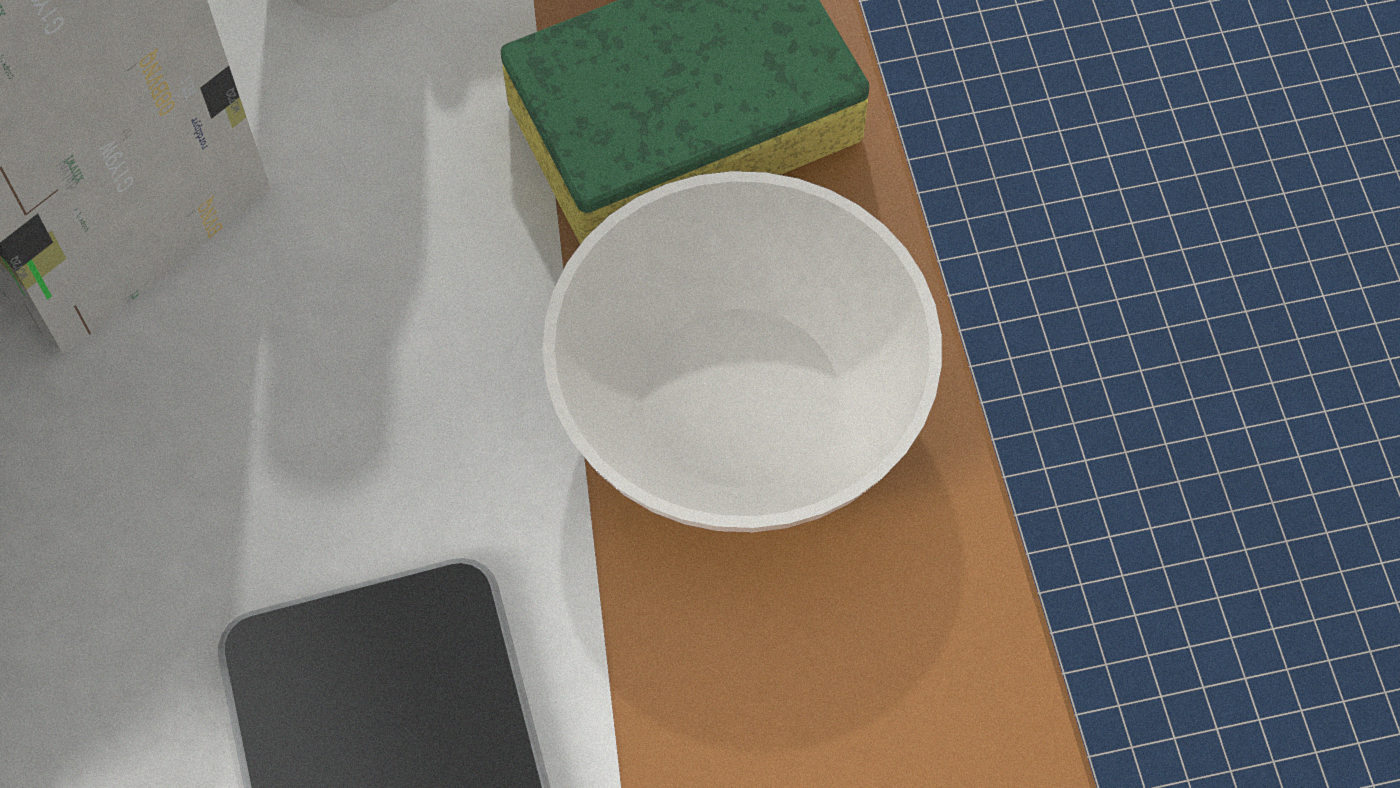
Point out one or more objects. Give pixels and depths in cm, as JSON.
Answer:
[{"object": "bowl", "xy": [742, 351], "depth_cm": 59.5}]

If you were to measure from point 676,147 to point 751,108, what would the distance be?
0.076ft

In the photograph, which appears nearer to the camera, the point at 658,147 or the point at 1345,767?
the point at 658,147

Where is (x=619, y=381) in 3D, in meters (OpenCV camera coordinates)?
(-0.021, -0.003, 0.587)

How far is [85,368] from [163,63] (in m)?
0.096

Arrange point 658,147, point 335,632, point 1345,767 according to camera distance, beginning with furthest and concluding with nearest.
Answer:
point 1345,767, point 658,147, point 335,632

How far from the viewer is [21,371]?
0.597m

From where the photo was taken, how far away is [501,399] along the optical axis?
0.593 meters

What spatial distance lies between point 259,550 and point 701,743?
0.123 m

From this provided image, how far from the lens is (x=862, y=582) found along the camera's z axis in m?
0.571

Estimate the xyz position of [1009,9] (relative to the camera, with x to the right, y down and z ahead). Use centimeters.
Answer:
(21.2, -26.4, 154.9)

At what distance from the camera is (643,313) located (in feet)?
1.947

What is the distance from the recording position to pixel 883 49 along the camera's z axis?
1.535m

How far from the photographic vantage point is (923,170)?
4.902 ft

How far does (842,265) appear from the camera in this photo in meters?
0.589

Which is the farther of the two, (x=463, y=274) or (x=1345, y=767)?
(x=1345, y=767)

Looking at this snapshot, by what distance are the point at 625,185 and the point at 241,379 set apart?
11.4 cm

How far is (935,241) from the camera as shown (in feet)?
4.825
